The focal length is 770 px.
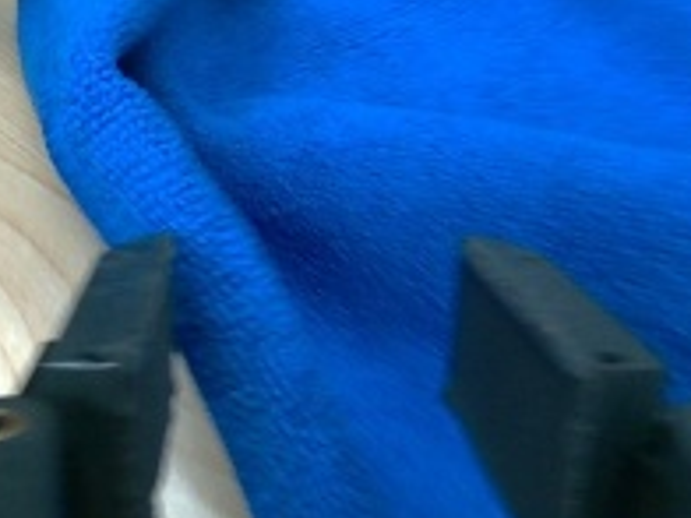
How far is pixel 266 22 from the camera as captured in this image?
206 millimetres

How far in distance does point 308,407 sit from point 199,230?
35mm

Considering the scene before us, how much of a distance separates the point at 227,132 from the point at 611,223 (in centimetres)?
7.9

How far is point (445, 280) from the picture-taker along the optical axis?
0.469 ft

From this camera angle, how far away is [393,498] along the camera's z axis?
0.13 metres

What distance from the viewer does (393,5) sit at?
0.695 feet

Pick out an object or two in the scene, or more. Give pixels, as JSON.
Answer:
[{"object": "cloth", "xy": [558, 125]}]

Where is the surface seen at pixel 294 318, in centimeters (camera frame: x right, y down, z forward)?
(-0.8, 0.9, 12.0)

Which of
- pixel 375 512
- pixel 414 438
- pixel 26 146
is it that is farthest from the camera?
pixel 26 146

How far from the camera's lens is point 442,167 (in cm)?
14.2

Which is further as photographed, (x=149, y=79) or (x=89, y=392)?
(x=149, y=79)

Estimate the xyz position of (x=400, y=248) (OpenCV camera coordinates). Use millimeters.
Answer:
(9, -2, 145)

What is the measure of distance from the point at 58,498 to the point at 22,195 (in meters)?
0.14

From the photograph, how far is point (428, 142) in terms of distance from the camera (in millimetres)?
146

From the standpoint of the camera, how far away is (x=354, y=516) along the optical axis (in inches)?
4.07

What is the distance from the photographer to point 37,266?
172mm

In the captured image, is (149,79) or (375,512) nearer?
(375,512)

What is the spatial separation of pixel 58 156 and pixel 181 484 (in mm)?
72
